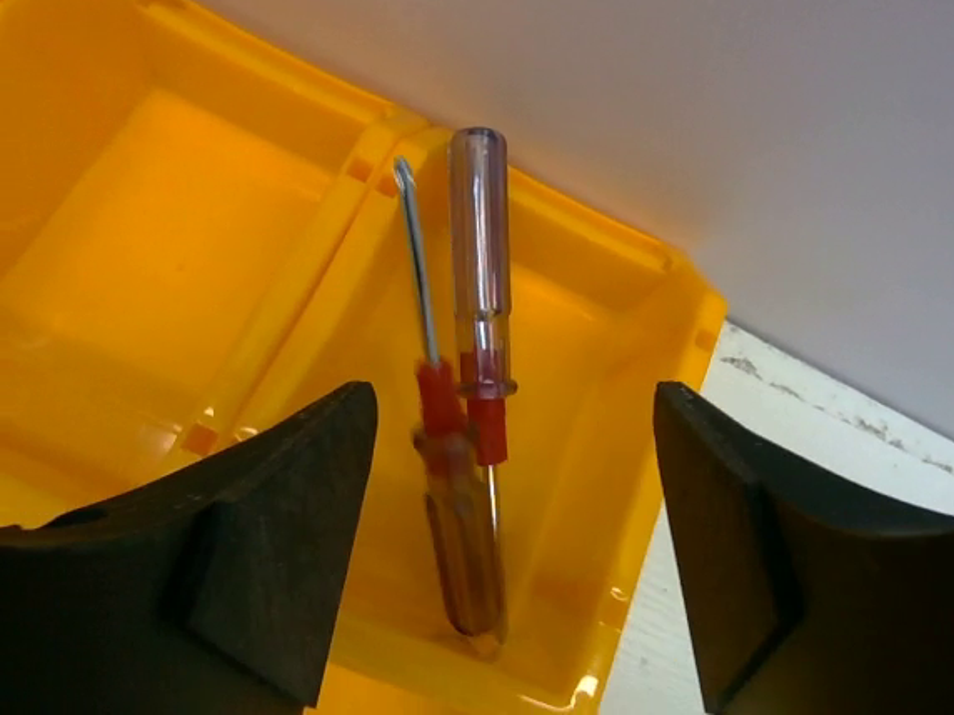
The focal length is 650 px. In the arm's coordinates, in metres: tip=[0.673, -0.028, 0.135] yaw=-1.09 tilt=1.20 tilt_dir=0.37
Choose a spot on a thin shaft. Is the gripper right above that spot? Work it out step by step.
Thin shaft: pixel (402, 172)
Spot straight below the gripper: (462, 434)
Gap right in the image ~ -0.026 m
Gap up in the image ~ 0.075 m
Image right, in the arm's axes = (cos(yaw), sin(yaw)) = (cos(-1.09), sin(-1.09)) = (0.462, -0.887)
Image up, in the arm's axes = (-sin(yaw), cos(yaw)) = (0.887, 0.462)
Move = gap right * image right + gap up * image up = -0.026 * (0.462, -0.887) + 0.075 * (0.887, 0.462) = (0.055, 0.058) m
Target = tip + move = (0.673, -0.028) + (0.055, 0.058) = (0.728, 0.030) m
Length of the move = sqrt(0.055**2 + 0.058**2) = 0.080 m
Lined up (within 0.02 m)? 0.080 >= 0.02, so no
